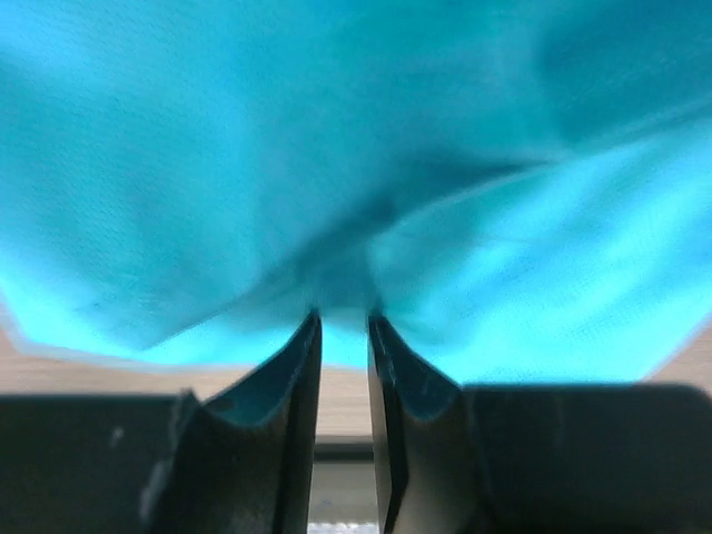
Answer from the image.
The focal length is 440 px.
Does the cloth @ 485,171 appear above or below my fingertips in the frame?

above

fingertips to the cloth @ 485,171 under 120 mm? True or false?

true

